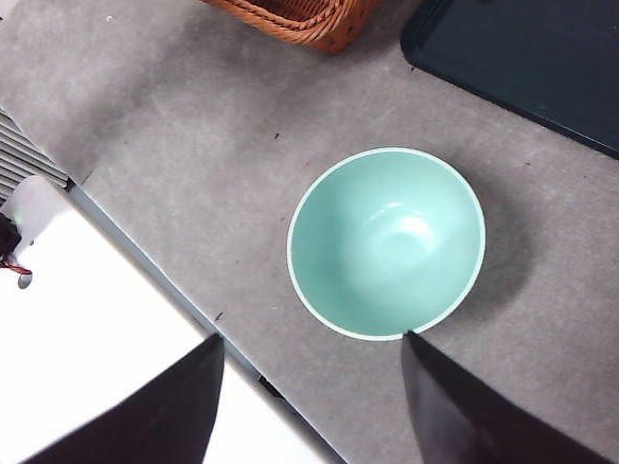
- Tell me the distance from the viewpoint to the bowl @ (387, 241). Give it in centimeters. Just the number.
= 33.6
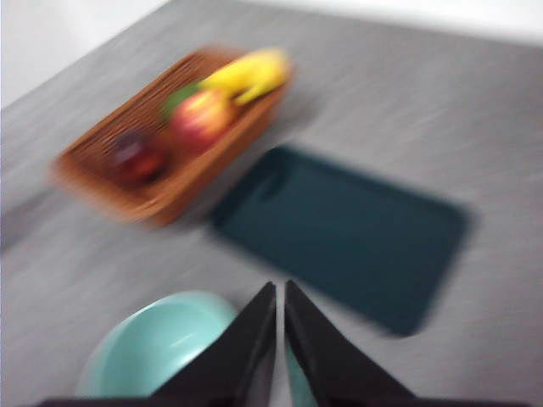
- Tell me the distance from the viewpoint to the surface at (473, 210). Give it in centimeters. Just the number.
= 41.5
